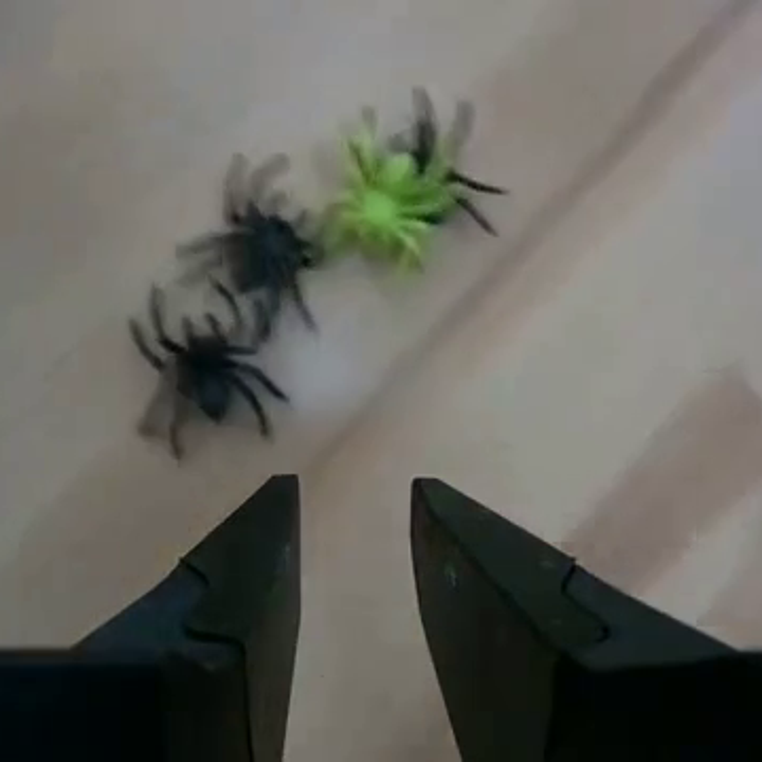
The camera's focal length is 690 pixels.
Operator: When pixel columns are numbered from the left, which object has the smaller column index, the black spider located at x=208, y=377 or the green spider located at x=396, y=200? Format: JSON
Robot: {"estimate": "the black spider"}
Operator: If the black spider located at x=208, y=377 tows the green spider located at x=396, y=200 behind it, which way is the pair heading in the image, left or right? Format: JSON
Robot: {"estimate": "left"}
